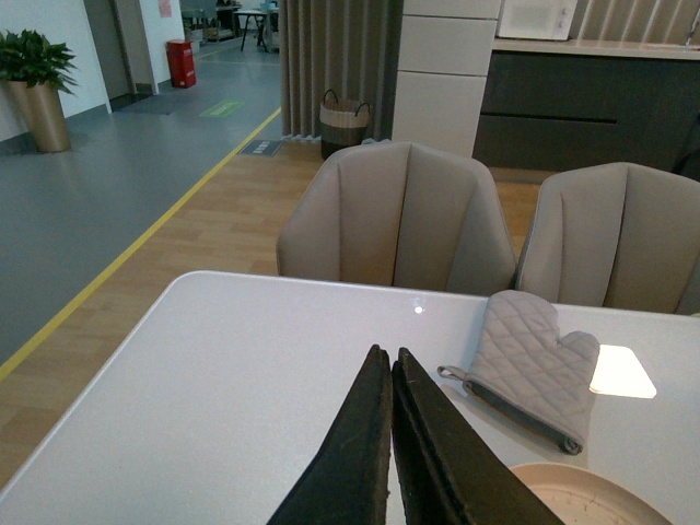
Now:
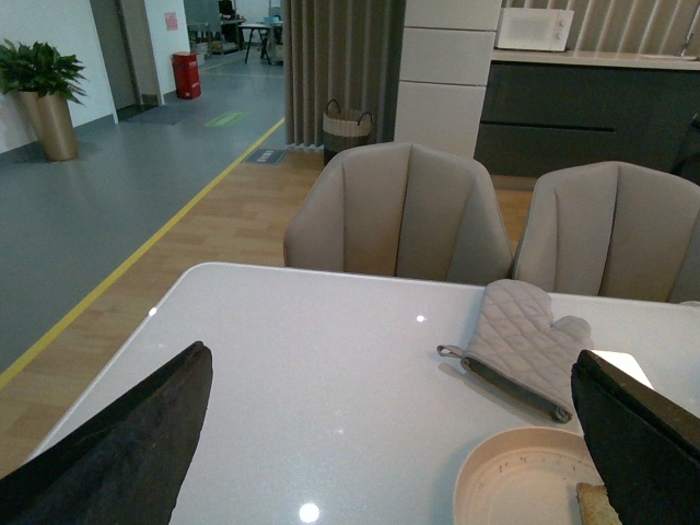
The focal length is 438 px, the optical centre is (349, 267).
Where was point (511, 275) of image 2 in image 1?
[514, 283]
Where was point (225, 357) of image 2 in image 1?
[214, 378]
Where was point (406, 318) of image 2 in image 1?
[404, 335]
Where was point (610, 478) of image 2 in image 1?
on the gripper
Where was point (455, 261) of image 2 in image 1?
[456, 267]
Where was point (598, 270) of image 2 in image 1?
[605, 277]
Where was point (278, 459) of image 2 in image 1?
[267, 497]
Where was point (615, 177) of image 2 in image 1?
[623, 180]
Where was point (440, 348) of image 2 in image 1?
[440, 369]
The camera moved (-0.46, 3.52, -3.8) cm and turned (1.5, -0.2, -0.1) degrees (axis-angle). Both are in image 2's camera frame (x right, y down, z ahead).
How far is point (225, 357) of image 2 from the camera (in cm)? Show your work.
Same point in image 1: (214, 378)
Lens distortion: small
Corrected for the turn = (214, 378) rotated by (-1.5, 0.2, 0.1) degrees = (215, 390)
Disparity in y = 390 - 357 = 33 px
Pixels from centre = 390 - 267 = 123 px
Depth = (focal length × move down - pixels from centre × move ahead) / disparity = (438 × 3.52 - 123 × (-3.8)) / 33 = (1541.76 - (-467.4)) / 33 = 2009.16 / 33 = 60.9 cm
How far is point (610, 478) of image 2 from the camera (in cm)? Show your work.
Same point in image 1: it moves with the camera, so can't triangulate
Depth ≈ 8.7 cm
